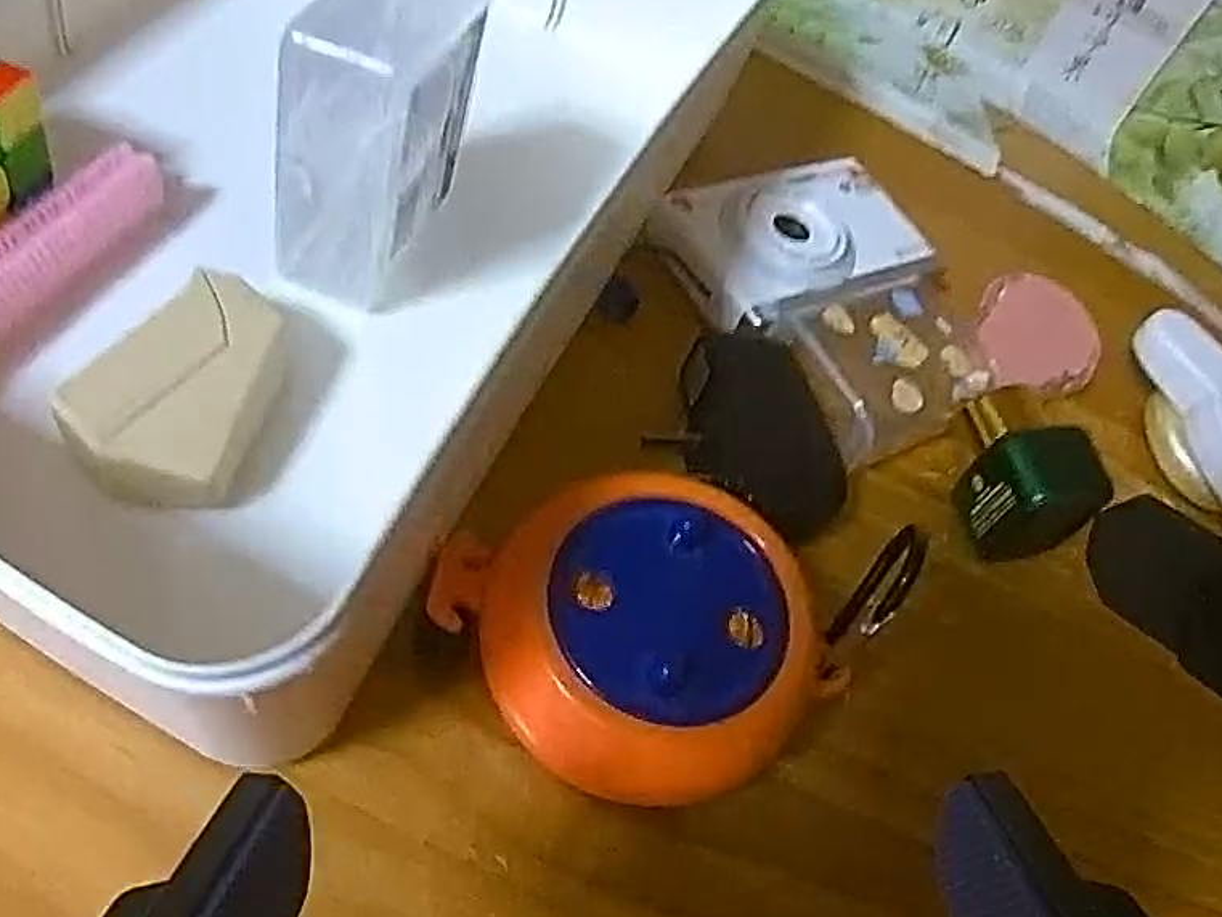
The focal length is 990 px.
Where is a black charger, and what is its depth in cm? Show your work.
Location: (765, 426)
Opposite edges: (682, 364), (848, 483)
Apparent size = √((848 − 682)² + (483 − 364)²) = 204 px
Real size ≈ 5.7 cm
Distance from the camera = focal length × real size ÷ apparent size = 990 × 5.7 ÷ 204 = 27.7 cm
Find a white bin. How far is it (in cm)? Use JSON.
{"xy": [418, 485], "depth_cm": 15.1}
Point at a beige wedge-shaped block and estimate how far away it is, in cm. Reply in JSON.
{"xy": [179, 410], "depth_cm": 21.7}
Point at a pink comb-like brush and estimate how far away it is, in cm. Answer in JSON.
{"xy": [50, 249], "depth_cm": 23.3}
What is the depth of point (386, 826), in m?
0.209
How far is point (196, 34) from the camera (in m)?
0.316
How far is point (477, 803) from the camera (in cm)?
21.6
